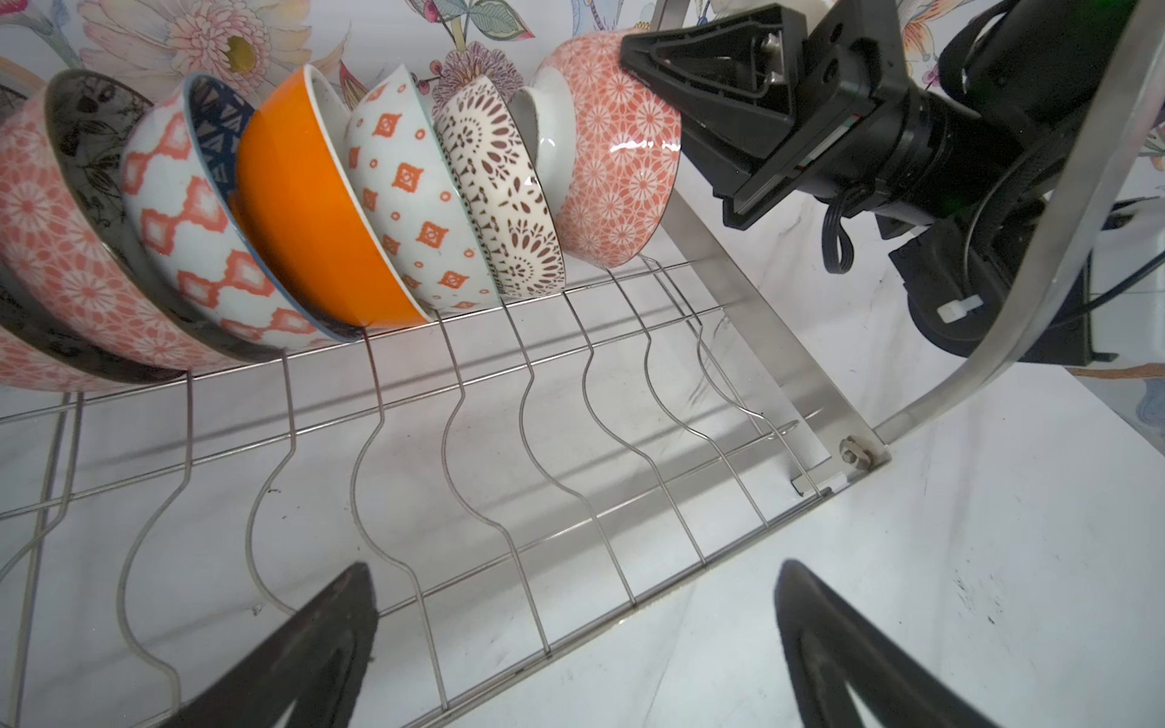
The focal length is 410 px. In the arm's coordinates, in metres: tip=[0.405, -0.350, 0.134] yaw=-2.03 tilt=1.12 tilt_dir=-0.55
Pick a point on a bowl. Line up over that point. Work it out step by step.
Bowl: pixel (619, 177)
Going straight down, the gripper lands at: (530, 632)
Offset right in the picture ≈ 0.018 m
Offset up in the picture ≈ 0.155 m
Picture right, in the arm's axes = (cos(yaw), sin(yaw)) = (cos(-2.03), sin(-2.03)) = (-0.443, -0.896)
Picture up, in the arm's axes = (-sin(yaw), cos(yaw)) = (0.896, -0.443)
Move = offset right × picture right + offset up × picture up = 0.018 × (-0.443, -0.896) + 0.155 × (0.896, -0.443) = (0.131, -0.085) m
Goal = tip + move = (0.405, -0.350) + (0.131, -0.085) = (0.536, -0.435) m
Distance to move = √(0.131² + (-0.085)²) = 0.156 m
Already lined up (within 0.02 m)? 0.156 ≥ 0.02, so no
